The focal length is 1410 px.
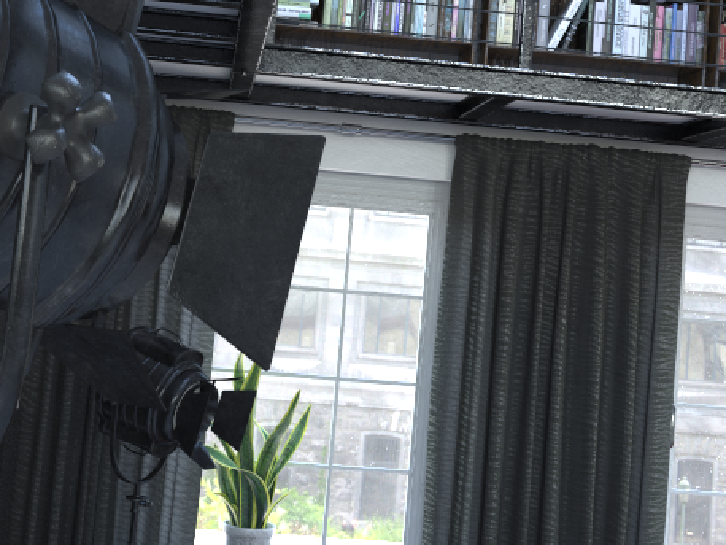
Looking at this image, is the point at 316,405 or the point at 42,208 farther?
the point at 316,405

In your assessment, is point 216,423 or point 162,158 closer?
point 162,158

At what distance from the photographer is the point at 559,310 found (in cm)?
544

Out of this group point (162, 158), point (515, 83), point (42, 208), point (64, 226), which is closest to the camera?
point (42, 208)

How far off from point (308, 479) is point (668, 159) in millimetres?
1881

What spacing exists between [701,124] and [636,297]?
2.33 ft

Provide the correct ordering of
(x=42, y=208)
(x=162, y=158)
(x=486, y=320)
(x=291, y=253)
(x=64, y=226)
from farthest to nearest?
(x=486, y=320), (x=291, y=253), (x=162, y=158), (x=64, y=226), (x=42, y=208)

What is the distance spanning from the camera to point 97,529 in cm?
525

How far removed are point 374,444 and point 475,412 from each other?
1.54 feet

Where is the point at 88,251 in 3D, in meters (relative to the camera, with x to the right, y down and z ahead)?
(-0.21, -0.02, 1.06)

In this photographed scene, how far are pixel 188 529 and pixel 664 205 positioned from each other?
86.4 inches

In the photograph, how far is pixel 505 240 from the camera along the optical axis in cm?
542

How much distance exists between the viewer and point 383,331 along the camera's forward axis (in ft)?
18.5

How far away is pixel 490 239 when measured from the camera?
542cm

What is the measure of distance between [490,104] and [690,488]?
6.25 ft

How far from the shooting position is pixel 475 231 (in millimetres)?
5429

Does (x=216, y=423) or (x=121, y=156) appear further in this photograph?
(x=216, y=423)

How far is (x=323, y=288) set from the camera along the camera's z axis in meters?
5.60

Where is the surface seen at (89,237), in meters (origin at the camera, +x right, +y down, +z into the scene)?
(-0.20, -0.03, 1.05)

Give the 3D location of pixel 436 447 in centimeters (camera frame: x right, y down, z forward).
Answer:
(28, 66, 545)

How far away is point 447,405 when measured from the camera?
5.44 meters

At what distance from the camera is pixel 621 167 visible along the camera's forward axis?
550cm

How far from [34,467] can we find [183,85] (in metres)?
1.52
